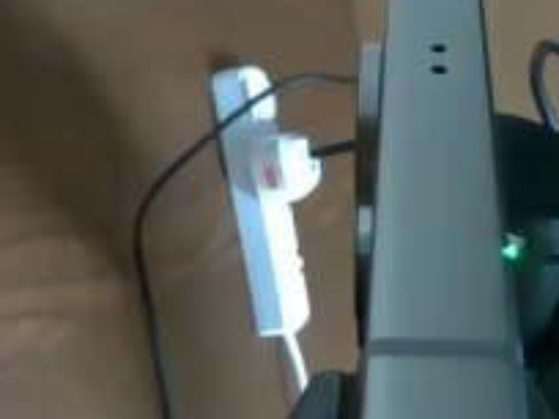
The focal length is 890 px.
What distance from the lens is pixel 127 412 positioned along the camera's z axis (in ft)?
1.750

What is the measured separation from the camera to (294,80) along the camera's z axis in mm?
855

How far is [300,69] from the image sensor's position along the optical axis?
875 millimetres

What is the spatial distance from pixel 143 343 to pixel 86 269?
0.068 m

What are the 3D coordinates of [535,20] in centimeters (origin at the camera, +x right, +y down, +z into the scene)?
(29.7, -21.9, 99.1)

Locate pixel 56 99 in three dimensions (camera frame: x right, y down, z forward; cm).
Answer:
(-12.0, -6.1, 50.9)

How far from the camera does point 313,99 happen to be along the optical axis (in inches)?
35.42

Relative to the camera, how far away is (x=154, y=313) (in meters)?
0.572

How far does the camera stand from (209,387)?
2.048 ft

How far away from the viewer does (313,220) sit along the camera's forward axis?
2.808ft

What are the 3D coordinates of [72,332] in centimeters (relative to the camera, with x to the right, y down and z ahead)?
(-10.5, 6.2, 49.6)

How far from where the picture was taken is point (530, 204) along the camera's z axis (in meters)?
0.262

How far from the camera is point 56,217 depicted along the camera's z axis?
496 mm
